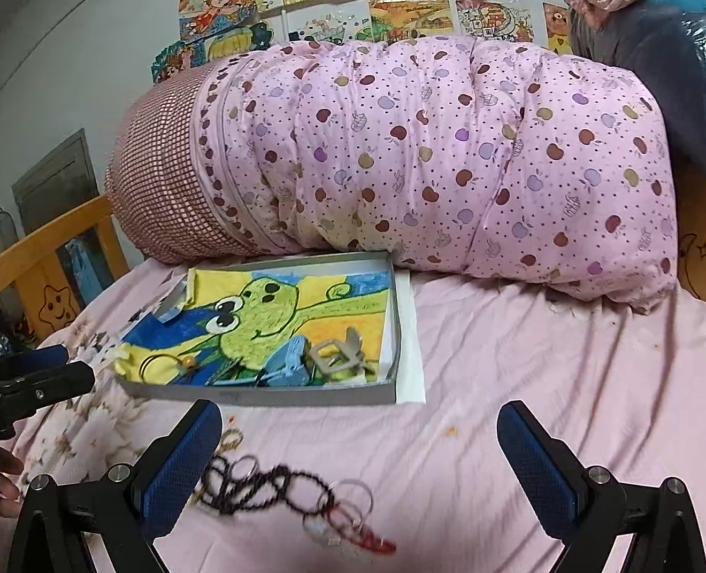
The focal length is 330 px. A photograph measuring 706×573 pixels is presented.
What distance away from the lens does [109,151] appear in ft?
3.436

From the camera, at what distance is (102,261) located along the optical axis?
1.407m

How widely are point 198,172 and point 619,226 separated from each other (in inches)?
22.21

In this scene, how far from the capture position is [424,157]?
0.353 meters

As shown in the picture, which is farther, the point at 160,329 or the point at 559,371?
the point at 160,329

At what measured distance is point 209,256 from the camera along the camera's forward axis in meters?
0.605

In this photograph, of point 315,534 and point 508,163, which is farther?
point 508,163

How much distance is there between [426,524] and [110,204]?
0.826 metres

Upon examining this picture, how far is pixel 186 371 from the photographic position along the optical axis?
36.5 centimetres

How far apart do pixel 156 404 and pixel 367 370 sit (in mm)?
252

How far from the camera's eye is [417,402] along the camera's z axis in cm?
28.7

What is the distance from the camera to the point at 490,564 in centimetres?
14.0

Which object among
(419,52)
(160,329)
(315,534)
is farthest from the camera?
(160,329)

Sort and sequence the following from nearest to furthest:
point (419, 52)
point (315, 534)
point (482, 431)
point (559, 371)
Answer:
point (315, 534) < point (482, 431) < point (559, 371) < point (419, 52)

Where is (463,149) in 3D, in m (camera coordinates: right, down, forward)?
(0.125, -0.157, 0.337)

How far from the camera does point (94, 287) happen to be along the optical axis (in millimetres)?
1372

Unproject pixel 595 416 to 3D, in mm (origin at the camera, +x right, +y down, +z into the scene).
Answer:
(208, 108, 209)

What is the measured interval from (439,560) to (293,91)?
522 millimetres

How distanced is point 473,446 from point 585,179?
291 millimetres

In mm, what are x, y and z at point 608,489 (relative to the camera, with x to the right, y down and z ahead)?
(62, 48, 49)

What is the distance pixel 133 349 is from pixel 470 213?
18.37 inches

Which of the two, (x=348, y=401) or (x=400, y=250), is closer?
(x=348, y=401)

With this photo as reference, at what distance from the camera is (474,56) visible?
35.4 centimetres
